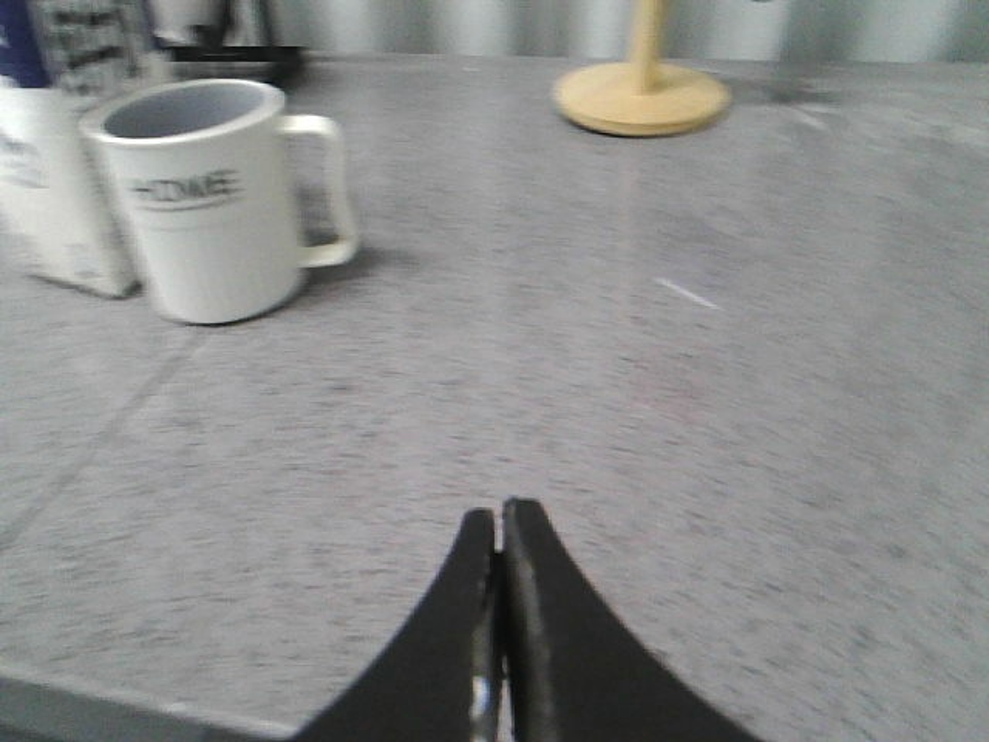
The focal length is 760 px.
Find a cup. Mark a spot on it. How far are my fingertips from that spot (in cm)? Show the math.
Where the fingertips would meet: at (509, 561), depth ≈ 11.7 cm
Cup: at (193, 153), depth ≈ 32.0 cm
Ahead = object depth - fingertip depth = 32.0 - 11.7 = 20.3 cm
Right of the fingertips ≈ -12.7 cm
Down from the fingertips ≈ -11.5 cm
Distance = √(ahead² + right² + down²) = √(20.3² + (-12.7)² + (-11.5)²) = 26.6 cm
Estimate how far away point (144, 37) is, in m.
0.38
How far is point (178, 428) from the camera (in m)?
0.32
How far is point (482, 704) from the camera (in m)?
0.07
